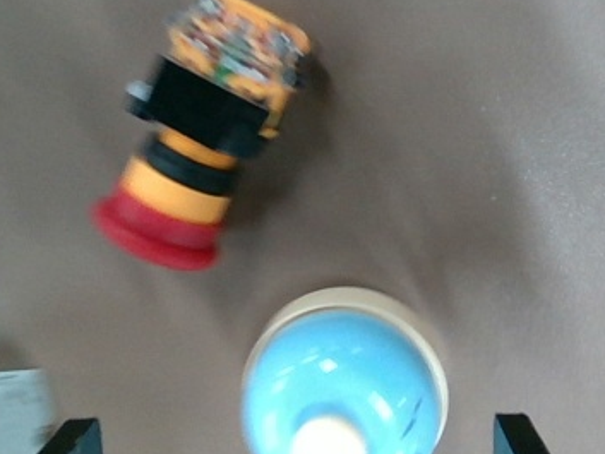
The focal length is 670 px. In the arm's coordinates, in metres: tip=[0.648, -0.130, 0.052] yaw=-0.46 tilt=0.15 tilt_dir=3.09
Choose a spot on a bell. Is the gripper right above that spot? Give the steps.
Bell: at (345, 401)
Spot straight below the gripper: (310, 393)
Gap right in the picture ~ 0.010 m
Gap up in the picture ~ -0.002 m
Picture right, in the arm's axes = (cos(yaw), sin(yaw)) = (cos(-0.46), sin(-0.46)) = (0.896, -0.444)
Picture up, in the arm's axes = (-sin(yaw), cos(yaw)) = (0.444, 0.896)
Move = gap right * picture right + gap up * picture up = 0.010 * (0.896, -0.444) + (-0.002) * (0.444, 0.896) = (0.008, -0.006) m
Goal = tip + move = (0.648, -0.130) + (0.008, -0.006) = (0.656, -0.136) m
Distance to move = sqrt(0.008**2 + (-0.006)**2) = 0.010 m
Lined up (within 0.02 m)? 0.010 < 0.02, so yes
